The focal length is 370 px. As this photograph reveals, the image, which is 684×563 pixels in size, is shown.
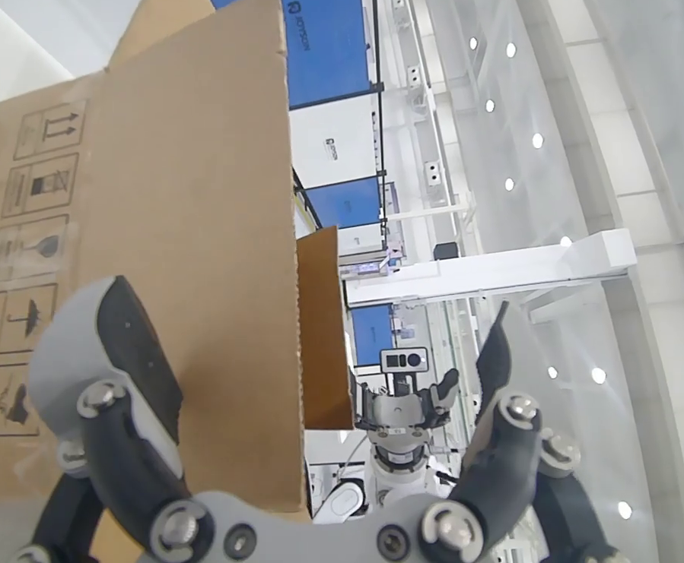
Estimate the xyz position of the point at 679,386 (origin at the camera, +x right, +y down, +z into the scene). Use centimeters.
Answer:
(367.4, 114.3, 393.7)

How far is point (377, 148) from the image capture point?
3.573 meters

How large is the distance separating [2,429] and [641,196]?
5.463 metres

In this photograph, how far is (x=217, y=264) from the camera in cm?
14.7

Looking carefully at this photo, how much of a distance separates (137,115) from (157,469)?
188 millimetres

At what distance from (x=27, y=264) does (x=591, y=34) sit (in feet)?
20.299

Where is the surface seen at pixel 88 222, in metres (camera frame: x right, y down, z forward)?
(-0.132, -0.031, 0.178)

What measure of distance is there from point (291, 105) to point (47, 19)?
2.120 metres

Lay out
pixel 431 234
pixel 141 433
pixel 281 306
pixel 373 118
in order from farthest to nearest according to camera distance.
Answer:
pixel 431 234, pixel 373 118, pixel 281 306, pixel 141 433

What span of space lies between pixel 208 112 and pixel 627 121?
18.464ft

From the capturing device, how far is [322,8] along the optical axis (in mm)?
2232

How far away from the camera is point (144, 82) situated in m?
0.190

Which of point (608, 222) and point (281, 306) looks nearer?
point (281, 306)

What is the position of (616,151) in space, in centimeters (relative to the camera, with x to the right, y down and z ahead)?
(316.4, -150.4, 426.5)

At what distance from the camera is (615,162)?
4.256 metres

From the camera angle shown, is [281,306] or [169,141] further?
[169,141]

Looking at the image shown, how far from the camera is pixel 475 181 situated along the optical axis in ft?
21.078

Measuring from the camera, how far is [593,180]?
15.148 ft

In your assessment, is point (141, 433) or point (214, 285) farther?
point (214, 285)

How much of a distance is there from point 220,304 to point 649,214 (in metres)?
5.375

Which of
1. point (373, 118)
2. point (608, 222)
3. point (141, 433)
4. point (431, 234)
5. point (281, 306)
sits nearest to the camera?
point (141, 433)

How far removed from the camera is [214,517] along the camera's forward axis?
0.197ft

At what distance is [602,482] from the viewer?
4922 millimetres
